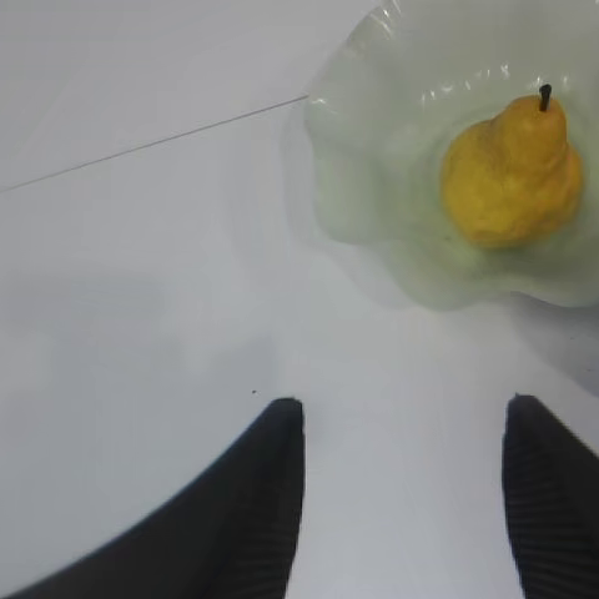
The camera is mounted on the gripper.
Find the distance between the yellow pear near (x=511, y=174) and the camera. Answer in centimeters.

30.0

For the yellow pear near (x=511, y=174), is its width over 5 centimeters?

yes

